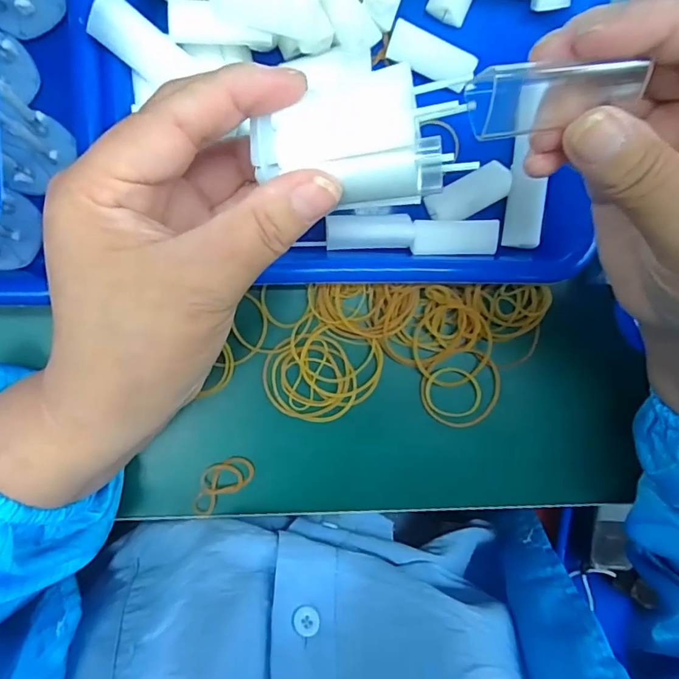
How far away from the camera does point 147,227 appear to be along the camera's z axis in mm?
153

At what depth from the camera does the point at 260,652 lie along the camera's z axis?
20.5cm

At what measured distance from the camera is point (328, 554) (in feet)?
0.818

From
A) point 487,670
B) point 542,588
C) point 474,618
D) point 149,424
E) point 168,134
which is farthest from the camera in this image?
point 542,588

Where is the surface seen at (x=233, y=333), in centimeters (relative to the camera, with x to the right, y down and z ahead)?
(-5.7, -0.3, 25.9)

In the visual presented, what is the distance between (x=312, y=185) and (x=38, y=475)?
5.65 inches

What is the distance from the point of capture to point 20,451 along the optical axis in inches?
6.83

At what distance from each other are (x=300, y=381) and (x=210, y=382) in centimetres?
4.9

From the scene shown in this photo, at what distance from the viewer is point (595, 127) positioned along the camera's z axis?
0.146m

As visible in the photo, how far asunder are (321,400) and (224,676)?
0.131m

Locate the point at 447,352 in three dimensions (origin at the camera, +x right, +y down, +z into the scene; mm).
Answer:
(61, 7, 275)

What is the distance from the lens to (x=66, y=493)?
0.629ft

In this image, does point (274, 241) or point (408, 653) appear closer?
point (274, 241)

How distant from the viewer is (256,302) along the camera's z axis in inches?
10.30

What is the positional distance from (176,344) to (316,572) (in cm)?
14.9

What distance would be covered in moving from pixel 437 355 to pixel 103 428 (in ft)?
0.578

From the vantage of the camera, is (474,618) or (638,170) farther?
(474,618)

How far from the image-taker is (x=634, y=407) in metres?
0.272

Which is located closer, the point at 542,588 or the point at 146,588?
the point at 146,588

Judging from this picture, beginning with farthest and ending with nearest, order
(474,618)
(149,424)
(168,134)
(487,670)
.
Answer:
(474,618)
(487,670)
(149,424)
(168,134)

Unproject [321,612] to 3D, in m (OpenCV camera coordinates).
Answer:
(-0.008, 0.128, 0.227)

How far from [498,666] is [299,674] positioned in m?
0.083

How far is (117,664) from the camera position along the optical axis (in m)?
0.193
